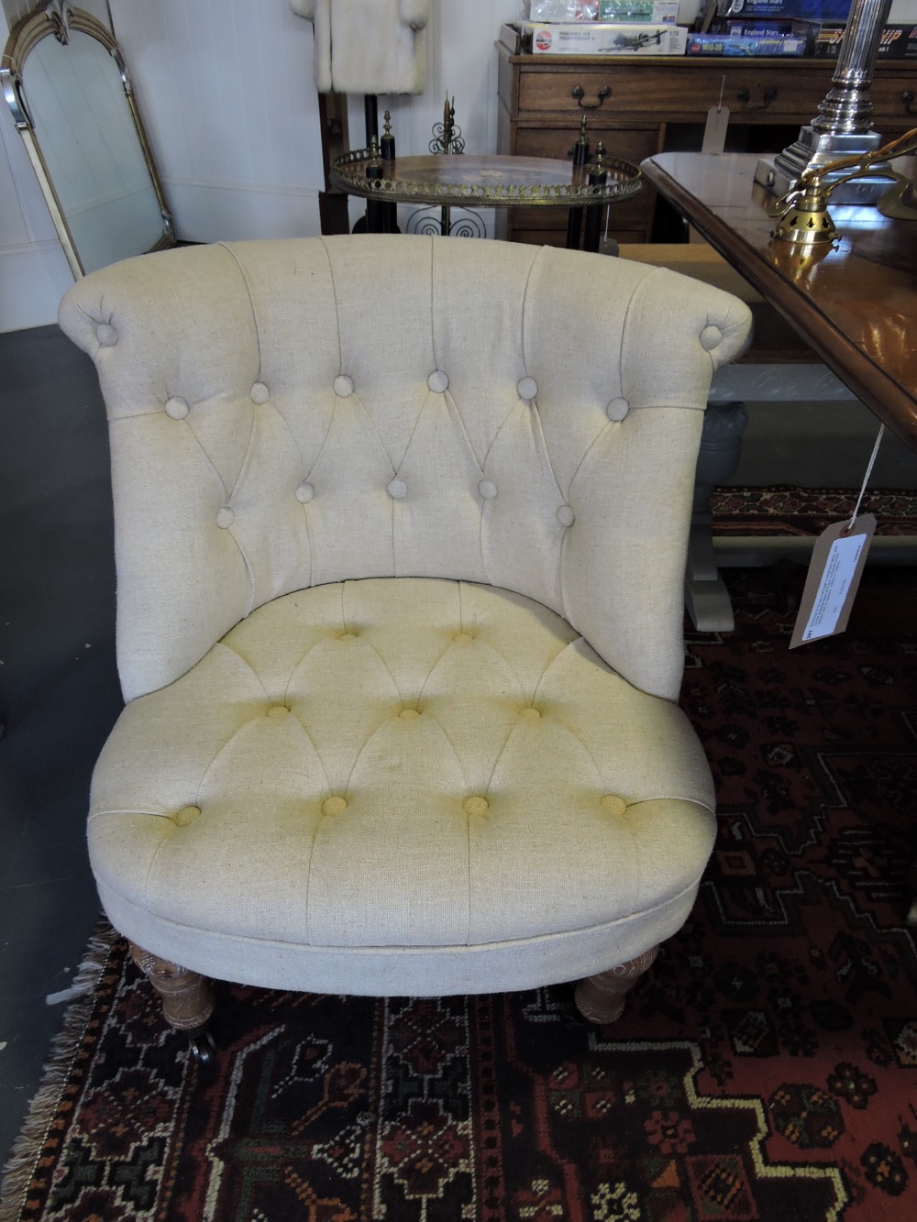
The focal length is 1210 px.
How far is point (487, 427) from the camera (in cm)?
120.2
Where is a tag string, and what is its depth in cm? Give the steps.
Pixel: (866, 478)
Opposite edges: (847, 533), (883, 424)
Size in pixels = sqrt((883 - 847)^2 + (533 - 424)^2) = 115 px
True size: about 9.7 cm
Depth = focal length * true size / size in pixels = 1210 * 9.7 / 115 = 102.1 cm
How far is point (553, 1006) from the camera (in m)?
1.24
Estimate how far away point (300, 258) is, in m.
1.16
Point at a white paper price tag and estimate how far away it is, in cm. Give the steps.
Pixel: (833, 579)
Opposite edges: (803, 644), (864, 513)
Size in pixels = sqrt((864 - 803)^2 + (644 - 513)^2) = 145 px
True size: about 12.8 cm
Depth = focal length * true size / size in pixels = 1210 * 12.8 / 145 = 106.8 cm
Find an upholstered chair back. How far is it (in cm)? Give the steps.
Pixel: (403, 432)
Opposite edges: (114, 432), (696, 436)
Size in pixels = sqrt((696 - 114)^2 + (436 - 432)^2) = 582 px
True size: about 55.5 cm
Depth = focal length * true size / size in pixels = 1210 * 55.5 / 582 = 115.4 cm
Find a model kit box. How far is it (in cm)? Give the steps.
Pixel: (602, 39)
Opposite edges: (521, 38), (686, 40)
Size in pixels = sqrt((686 - 521)^2 + (40 - 38)^2) = 165 px
True size: about 33.5 cm
Depth = focal length * true size / size in pixels = 1210 * 33.5 / 165 = 245.7 cm
